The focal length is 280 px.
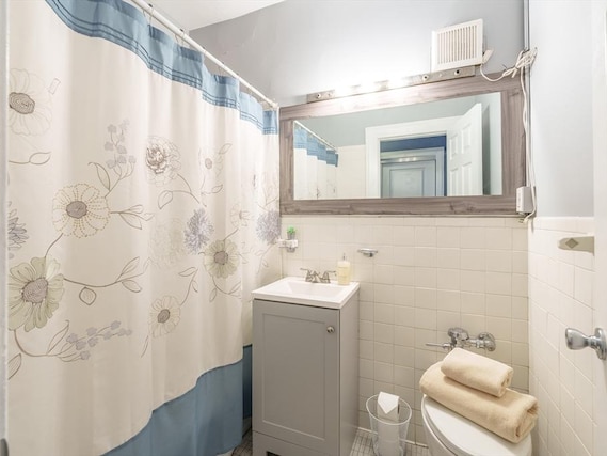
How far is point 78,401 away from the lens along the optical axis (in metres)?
0.85

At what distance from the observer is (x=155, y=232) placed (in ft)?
3.52

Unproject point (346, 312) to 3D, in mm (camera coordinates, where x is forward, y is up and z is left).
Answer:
(1363, -412, -210)

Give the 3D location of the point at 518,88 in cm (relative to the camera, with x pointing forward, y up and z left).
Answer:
(128, 65, -100)

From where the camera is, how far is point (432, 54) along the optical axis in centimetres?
142

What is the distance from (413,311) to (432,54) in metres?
1.34

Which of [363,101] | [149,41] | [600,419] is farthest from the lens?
[363,101]

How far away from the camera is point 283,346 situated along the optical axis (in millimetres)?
1356

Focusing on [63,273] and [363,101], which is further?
[363,101]

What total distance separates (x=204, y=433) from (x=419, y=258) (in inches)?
52.3

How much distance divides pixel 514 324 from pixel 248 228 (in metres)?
1.39

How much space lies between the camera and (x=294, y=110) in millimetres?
1769

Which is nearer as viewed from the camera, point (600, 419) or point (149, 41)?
point (600, 419)

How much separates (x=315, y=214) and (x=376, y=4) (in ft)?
4.01

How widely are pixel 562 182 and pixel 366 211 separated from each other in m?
0.85

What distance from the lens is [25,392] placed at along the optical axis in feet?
2.39

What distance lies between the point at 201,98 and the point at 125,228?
0.65 m

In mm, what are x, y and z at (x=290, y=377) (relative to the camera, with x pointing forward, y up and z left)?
(1345, -718, 61)

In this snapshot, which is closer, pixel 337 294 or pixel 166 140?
pixel 166 140

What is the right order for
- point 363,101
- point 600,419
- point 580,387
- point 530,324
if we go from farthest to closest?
1. point 363,101
2. point 530,324
3. point 580,387
4. point 600,419

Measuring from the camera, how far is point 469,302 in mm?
1379

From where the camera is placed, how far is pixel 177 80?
45.3 inches

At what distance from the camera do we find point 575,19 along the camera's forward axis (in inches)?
32.2
